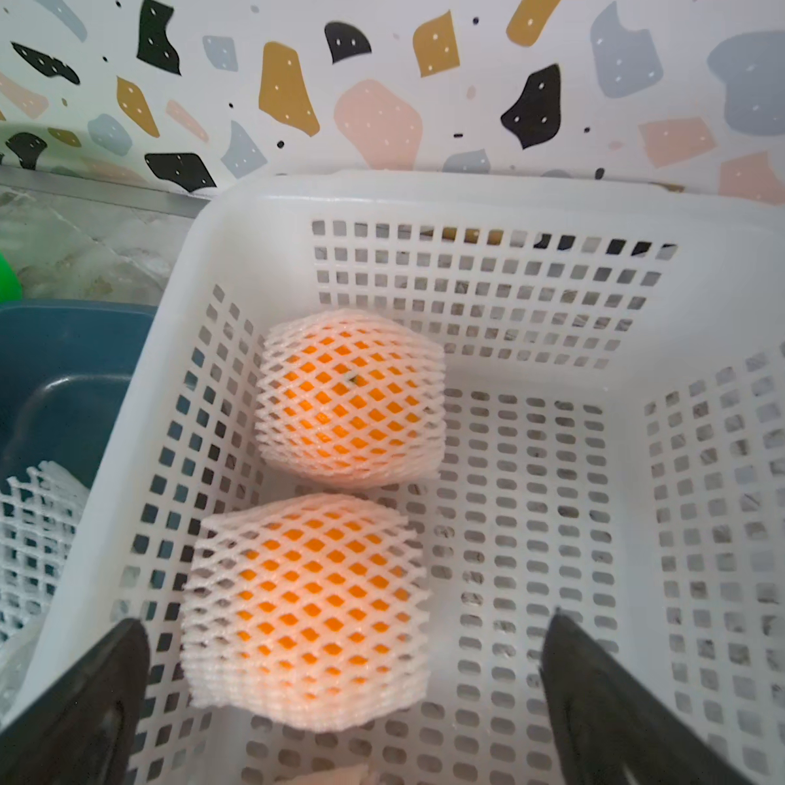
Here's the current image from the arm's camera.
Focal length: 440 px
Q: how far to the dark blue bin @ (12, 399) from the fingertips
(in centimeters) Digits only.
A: 27.3
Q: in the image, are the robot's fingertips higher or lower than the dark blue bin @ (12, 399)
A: lower
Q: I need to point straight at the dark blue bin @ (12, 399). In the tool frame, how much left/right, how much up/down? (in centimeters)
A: left 20.7; down 3.7
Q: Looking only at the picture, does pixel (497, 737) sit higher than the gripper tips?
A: no
